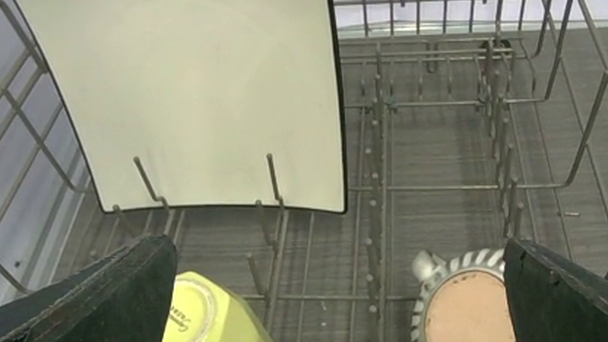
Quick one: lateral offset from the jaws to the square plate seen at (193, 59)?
106 mm to the left.
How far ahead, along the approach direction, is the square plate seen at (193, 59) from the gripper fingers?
240 mm.
